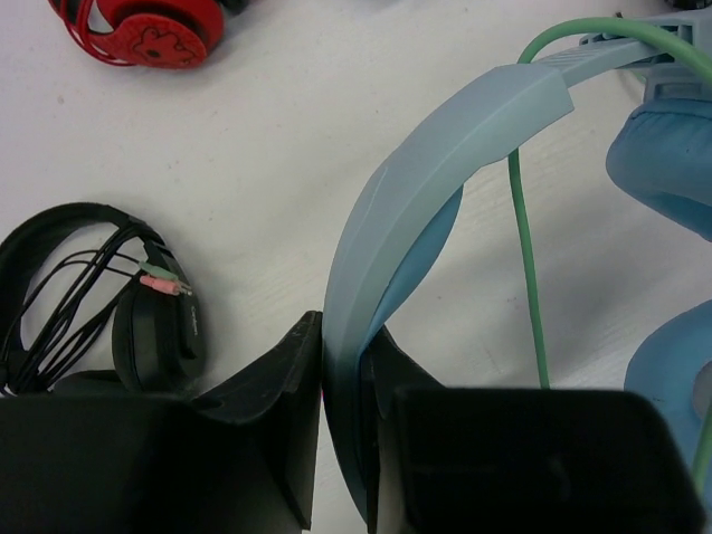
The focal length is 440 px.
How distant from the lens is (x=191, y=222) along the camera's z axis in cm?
36.1

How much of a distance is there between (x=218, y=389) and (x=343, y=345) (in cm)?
3.4

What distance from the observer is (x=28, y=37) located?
1.280 ft

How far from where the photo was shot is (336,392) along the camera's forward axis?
0.11 metres

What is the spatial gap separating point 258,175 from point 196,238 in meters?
0.07

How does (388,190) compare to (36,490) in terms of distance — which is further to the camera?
(388,190)

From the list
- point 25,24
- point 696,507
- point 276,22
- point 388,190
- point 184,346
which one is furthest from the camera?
point 25,24

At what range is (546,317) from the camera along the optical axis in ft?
1.05

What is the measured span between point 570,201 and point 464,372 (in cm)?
15.0

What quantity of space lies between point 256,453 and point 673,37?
11.3 centimetres

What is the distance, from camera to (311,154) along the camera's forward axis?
1.151 feet

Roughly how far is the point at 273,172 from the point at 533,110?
28.8 cm

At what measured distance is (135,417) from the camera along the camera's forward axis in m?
0.03

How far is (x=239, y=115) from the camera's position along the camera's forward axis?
0.36 m

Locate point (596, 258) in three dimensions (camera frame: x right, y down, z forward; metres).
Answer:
(0.177, -0.006, 0.319)

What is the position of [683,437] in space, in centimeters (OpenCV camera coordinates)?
(13.1, 6.8, 17.0)

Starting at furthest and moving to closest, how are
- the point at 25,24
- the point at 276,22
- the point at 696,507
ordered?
the point at 25,24
the point at 276,22
the point at 696,507

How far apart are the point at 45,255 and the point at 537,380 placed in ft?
1.35

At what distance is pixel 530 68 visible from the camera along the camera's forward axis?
93mm

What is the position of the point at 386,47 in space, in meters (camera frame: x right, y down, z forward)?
(0.024, -0.175, 0.347)

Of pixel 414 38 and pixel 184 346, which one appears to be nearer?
pixel 184 346

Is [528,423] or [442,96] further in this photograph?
[442,96]

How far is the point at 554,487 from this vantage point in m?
0.03
